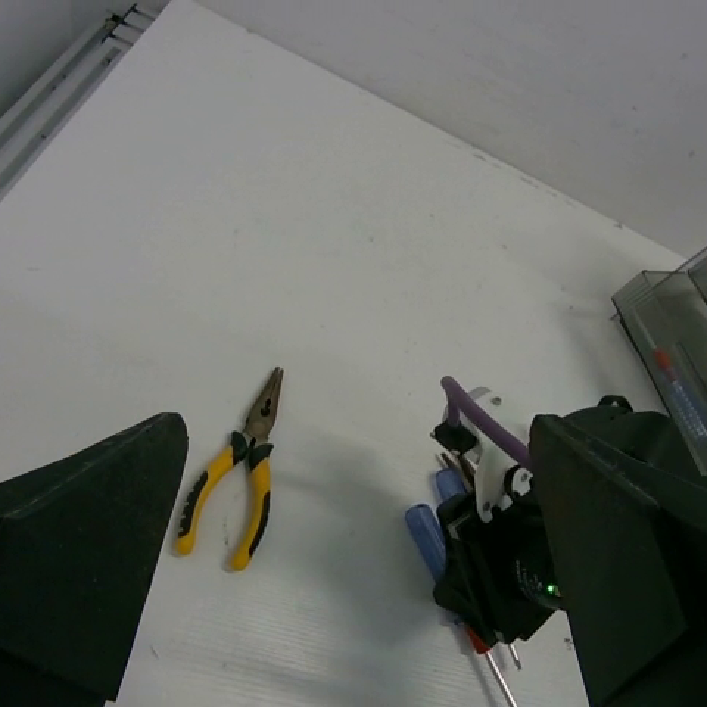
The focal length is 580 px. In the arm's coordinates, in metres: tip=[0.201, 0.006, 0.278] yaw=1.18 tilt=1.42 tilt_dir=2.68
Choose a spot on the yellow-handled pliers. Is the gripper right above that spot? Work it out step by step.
Yellow-handled pliers: at (249, 448)
Spot straight below the gripper: (207, 590)
Offset right in the image ≈ 0.016 m
Offset up in the image ≈ 0.102 m
Image right, in the arm's axes = (cos(yaw), sin(yaw)) = (cos(1.18), sin(1.18)) = (0.381, 0.925)
Image up, in the arm's axes = (-sin(yaw), cos(yaw)) = (-0.925, 0.381)
Move = offset right × image right + offset up × image up = 0.016 × (0.381, 0.925) + 0.102 × (-0.925, 0.381) = (-0.088, 0.054) m
Goal = tip + move = (0.201, 0.006) + (-0.088, 0.054) = (0.113, 0.060) m
Length of the move = √((-0.088)² + 0.054²) = 0.103 m
Lined up (within 0.02 m)? 0.103 ≥ 0.02, so no
